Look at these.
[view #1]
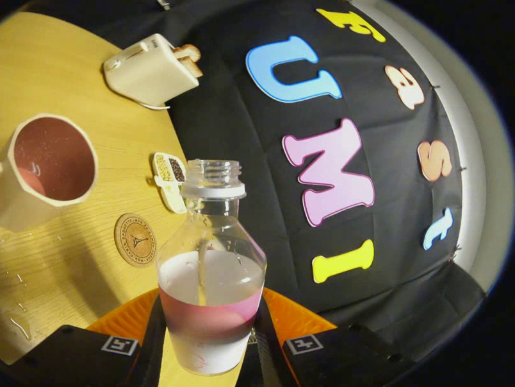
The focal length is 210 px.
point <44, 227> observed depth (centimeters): 12.2
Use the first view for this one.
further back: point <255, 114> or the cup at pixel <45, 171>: point <255, 114>
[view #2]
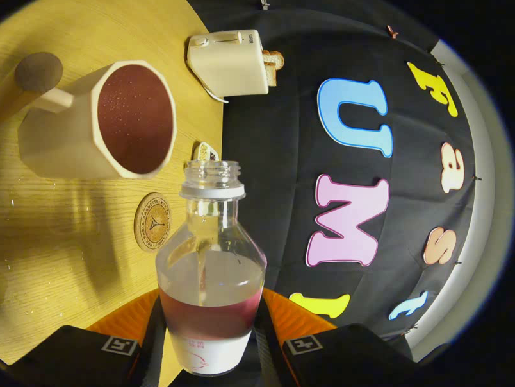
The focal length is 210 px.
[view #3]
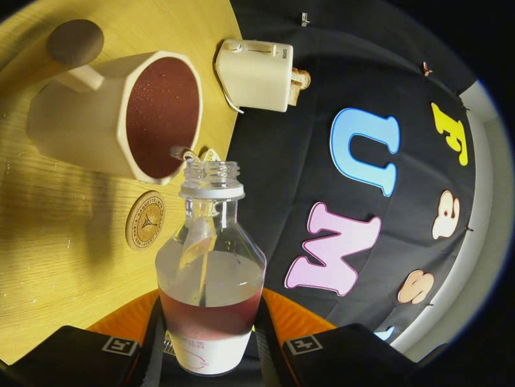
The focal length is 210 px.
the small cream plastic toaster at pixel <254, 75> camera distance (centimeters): 35.2
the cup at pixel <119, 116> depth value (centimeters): 5.4
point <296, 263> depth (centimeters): 67.2
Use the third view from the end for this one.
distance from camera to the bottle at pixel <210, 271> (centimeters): 8.4
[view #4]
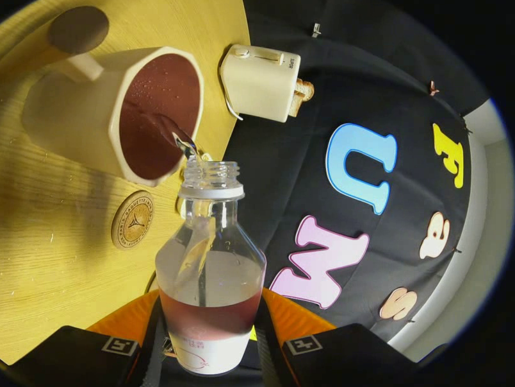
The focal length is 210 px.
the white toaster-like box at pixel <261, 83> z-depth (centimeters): 35.9
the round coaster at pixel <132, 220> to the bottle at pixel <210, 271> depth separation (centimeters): 13.7
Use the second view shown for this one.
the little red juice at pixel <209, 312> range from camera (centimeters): 8.4
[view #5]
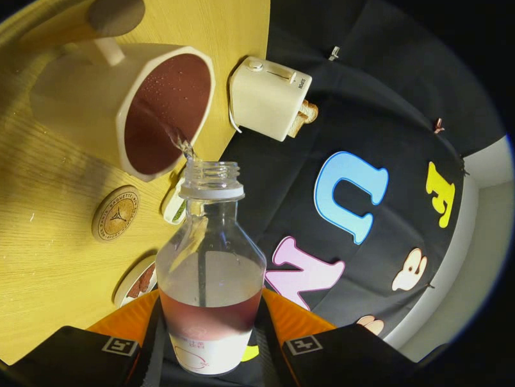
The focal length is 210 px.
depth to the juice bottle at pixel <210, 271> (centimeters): 8.7
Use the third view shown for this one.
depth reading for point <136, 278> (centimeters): 24.0
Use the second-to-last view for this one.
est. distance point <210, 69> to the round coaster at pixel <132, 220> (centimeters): 34.3
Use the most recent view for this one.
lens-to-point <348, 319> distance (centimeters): 67.7
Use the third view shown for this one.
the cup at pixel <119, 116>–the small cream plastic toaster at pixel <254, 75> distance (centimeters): 38.3
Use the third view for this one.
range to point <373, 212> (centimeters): 67.2
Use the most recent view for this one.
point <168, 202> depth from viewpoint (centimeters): 34.8
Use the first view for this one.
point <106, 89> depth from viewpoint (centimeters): 31.6
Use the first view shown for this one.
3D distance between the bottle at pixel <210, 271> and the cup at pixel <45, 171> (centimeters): 18.6
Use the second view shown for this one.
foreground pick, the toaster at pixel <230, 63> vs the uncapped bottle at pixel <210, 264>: uncapped bottle
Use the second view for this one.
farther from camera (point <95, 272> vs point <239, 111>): point <239, 111>
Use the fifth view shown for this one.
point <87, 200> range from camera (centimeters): 16.1
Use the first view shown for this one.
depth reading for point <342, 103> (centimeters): 64.2
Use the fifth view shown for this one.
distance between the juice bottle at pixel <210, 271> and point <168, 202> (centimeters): 29.5
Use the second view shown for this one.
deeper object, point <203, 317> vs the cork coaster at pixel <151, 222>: cork coaster at pixel <151, 222>
